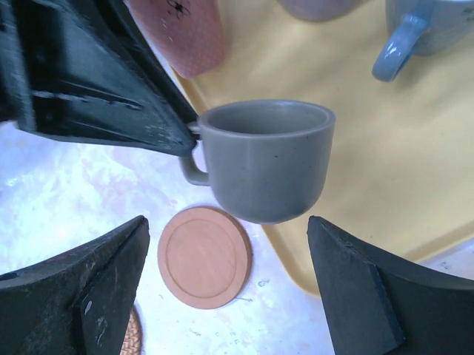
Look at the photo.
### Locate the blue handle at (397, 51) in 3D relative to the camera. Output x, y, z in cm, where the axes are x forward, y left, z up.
(15.6, -8.7, 7.0)

